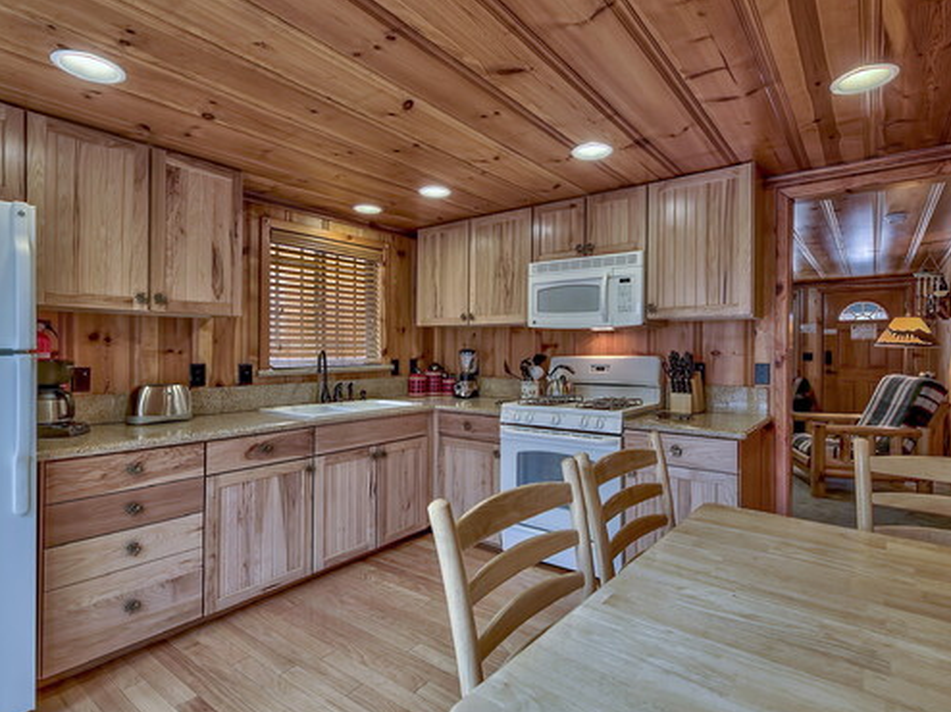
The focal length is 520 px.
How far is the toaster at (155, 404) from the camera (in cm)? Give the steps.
Opposite edges: (128, 404), (192, 404)
True span ≈ 29.5 cm
Span in the image = 192 - 128 = 64 px
Depth = focal length * true span / span in the image = 520 * 29.5 / 64 = 239.7 cm
